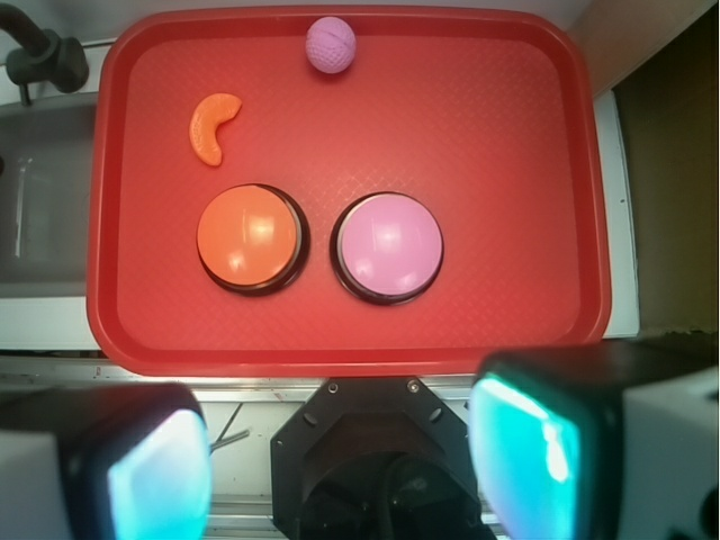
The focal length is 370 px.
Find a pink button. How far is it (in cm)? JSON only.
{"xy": [389, 246], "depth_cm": 27.8}
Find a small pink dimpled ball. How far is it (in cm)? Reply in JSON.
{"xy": [330, 45], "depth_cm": 27.9}
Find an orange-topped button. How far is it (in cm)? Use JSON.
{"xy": [249, 239], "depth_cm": 27.6}
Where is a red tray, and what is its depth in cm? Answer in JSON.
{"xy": [518, 146], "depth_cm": 30.7}
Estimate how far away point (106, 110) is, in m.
0.29
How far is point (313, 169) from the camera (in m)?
0.30
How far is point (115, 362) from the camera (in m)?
0.28
